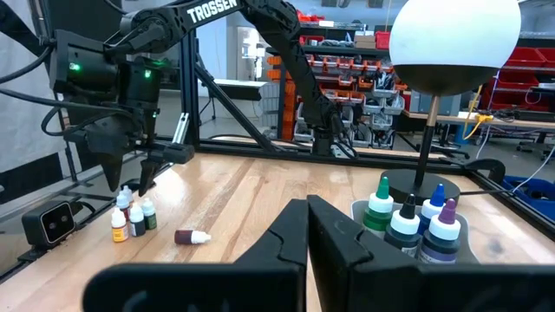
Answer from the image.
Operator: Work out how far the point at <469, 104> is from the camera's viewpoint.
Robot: About 2.24 metres.
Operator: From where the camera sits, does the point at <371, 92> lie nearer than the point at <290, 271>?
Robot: No.
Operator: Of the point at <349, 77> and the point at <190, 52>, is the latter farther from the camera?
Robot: No.
